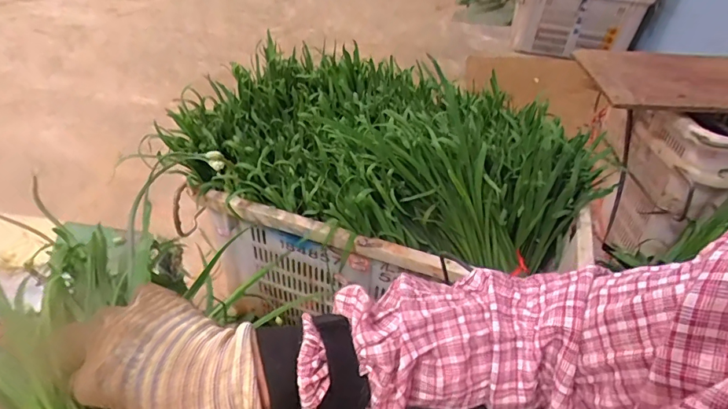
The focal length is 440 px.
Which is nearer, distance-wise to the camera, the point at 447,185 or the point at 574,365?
the point at 574,365

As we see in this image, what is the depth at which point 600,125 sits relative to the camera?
1331mm

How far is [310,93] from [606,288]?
0.728 m

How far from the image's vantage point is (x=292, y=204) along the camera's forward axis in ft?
2.290

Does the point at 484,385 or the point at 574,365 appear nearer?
the point at 574,365

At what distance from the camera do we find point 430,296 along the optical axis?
12.83 inches

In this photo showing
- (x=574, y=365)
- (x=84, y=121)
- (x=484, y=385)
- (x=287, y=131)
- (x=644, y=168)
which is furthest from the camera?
(x=84, y=121)

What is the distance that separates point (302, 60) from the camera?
1025 millimetres

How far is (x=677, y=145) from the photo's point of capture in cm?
92.9

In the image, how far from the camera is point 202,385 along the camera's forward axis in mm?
269

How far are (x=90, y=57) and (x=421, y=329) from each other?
87.73 inches

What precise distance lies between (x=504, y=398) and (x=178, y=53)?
213.9 cm

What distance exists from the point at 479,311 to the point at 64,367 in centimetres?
27.9

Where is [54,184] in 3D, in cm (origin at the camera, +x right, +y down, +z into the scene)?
(-88.7, -5.7, 126.6)

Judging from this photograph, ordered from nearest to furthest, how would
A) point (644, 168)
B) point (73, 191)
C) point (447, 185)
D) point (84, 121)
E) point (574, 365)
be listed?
point (574, 365)
point (447, 185)
point (644, 168)
point (73, 191)
point (84, 121)

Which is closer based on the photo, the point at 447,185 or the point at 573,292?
the point at 573,292

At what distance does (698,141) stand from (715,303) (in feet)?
2.763

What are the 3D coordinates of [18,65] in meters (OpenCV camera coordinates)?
(-1.442, -0.579, 1.844)

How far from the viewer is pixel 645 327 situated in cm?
24.9

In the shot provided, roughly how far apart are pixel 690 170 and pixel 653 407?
2.754 ft

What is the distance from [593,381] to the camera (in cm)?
27.7

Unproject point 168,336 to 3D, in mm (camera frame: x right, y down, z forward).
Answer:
(-126, 85, 284)

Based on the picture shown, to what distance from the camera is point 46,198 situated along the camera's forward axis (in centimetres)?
123.6
